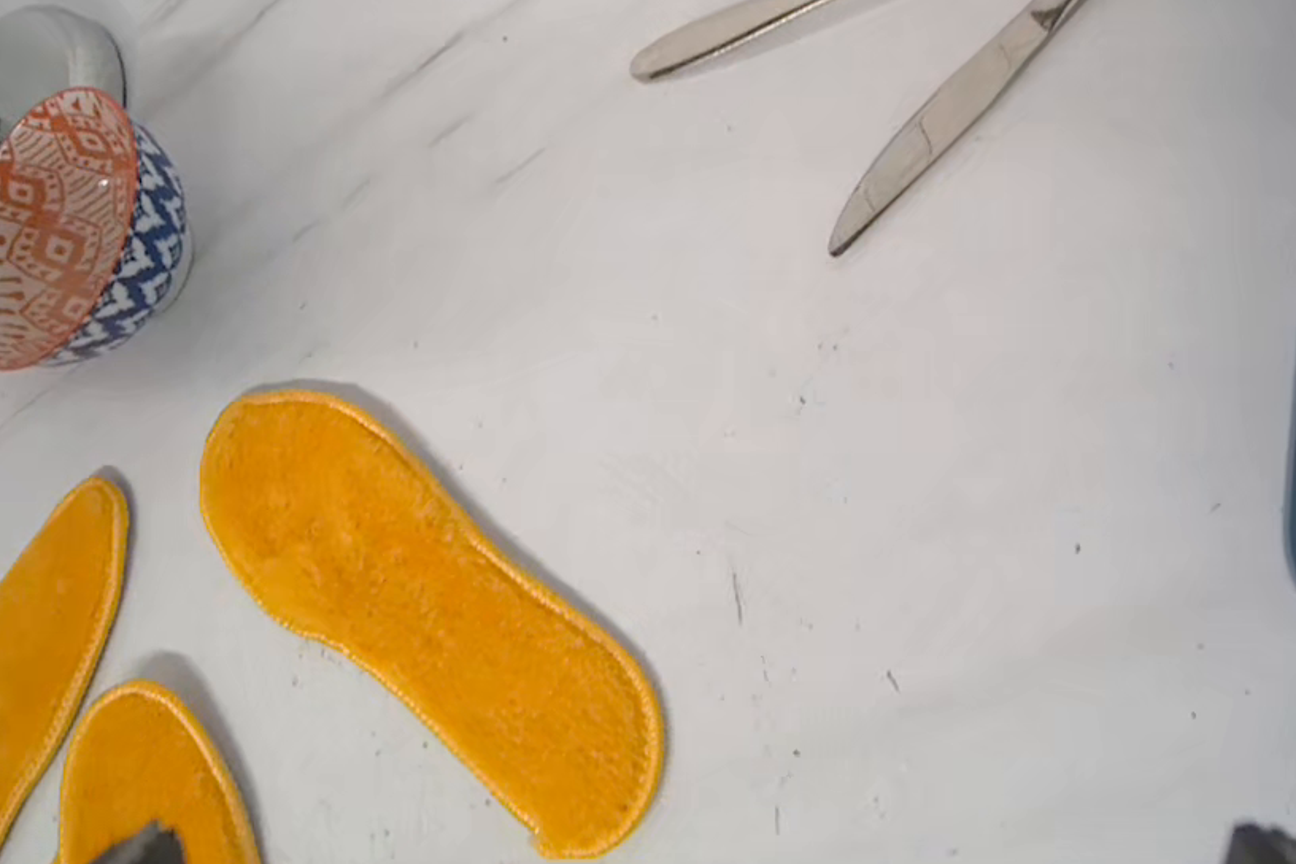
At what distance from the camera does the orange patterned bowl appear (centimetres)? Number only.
43.2
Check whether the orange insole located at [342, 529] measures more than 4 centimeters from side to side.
yes
